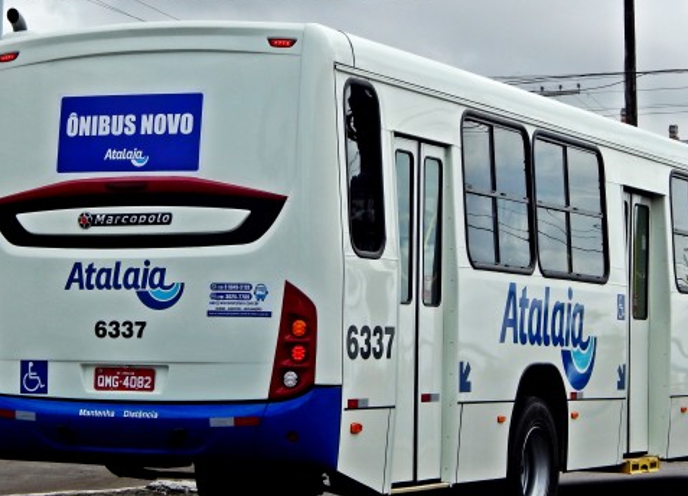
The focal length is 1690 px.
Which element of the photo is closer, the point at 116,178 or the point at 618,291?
the point at 116,178

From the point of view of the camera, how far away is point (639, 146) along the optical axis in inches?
612

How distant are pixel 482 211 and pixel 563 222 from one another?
1554mm

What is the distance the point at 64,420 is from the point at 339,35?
298 centimetres

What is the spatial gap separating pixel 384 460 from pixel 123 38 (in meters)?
3.21

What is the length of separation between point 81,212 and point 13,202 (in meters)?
0.61

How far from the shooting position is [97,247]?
10.8m

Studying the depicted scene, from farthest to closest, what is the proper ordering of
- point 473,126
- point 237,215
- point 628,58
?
point 628,58, point 473,126, point 237,215

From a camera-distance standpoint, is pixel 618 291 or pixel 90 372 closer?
pixel 90 372

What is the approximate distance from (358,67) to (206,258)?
5.26ft

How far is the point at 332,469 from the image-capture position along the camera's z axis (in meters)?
10.2

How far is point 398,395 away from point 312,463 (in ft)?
3.75

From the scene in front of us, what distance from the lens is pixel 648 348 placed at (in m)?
15.7

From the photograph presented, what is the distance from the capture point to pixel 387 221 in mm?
10988

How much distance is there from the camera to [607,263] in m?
14.6

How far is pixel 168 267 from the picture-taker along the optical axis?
10.5 metres

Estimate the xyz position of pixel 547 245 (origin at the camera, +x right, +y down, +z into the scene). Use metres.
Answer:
(1.62, -0.02, 13.44)

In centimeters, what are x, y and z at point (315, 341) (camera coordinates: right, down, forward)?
(-17, 56, 1016)

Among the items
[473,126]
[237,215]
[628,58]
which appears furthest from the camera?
[628,58]

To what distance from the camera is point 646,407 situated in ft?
51.1

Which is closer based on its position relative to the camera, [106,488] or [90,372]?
[90,372]

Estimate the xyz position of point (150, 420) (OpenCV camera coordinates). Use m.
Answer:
(-1.18, 1.05, 10.34)

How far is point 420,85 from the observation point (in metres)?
11.6
